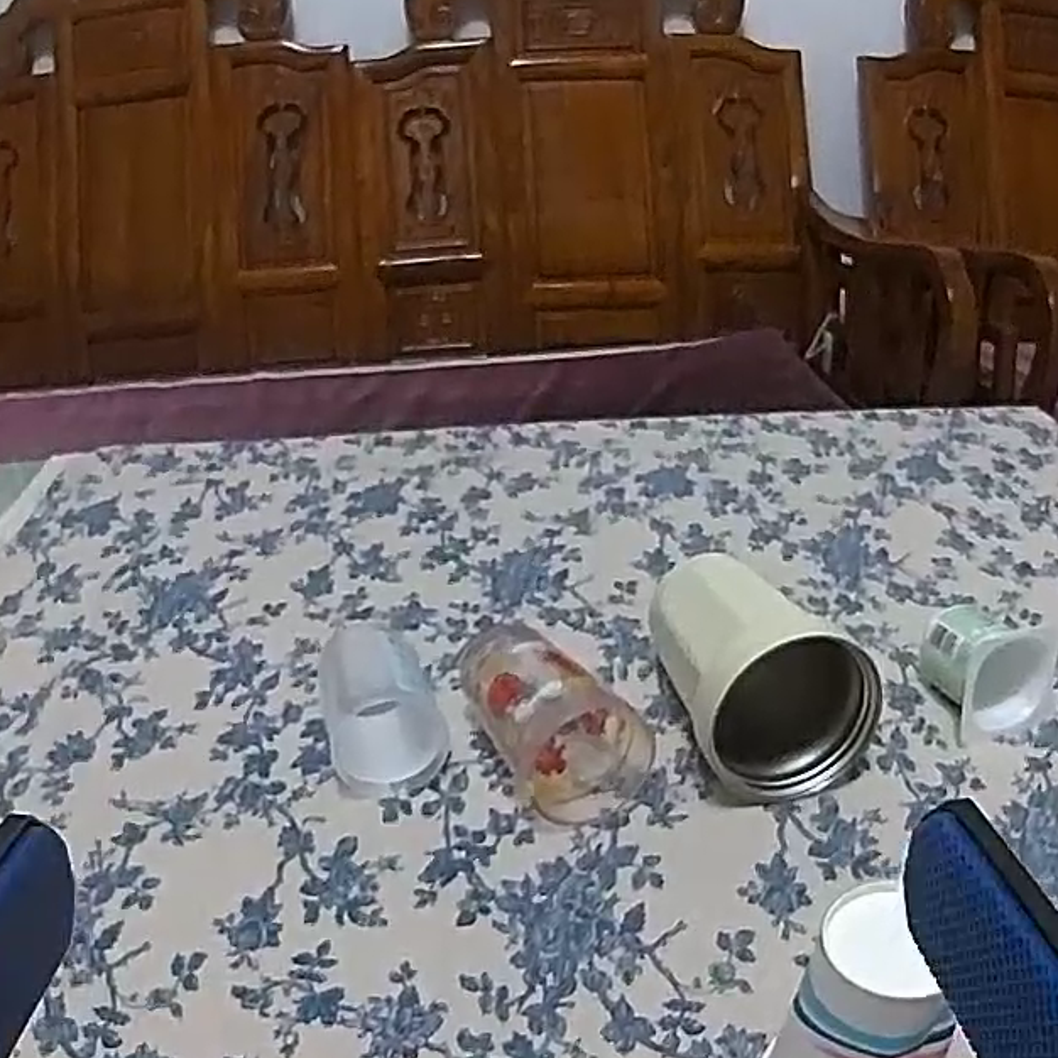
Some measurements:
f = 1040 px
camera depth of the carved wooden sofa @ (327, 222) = 154.5 centimetres
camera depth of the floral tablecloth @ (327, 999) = 38.8 centimetres
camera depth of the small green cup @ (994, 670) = 50.4 centimetres
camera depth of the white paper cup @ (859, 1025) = 28.3 centimetres
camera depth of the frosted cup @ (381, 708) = 49.7 centimetres
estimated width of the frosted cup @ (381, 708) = 5.8 centimetres
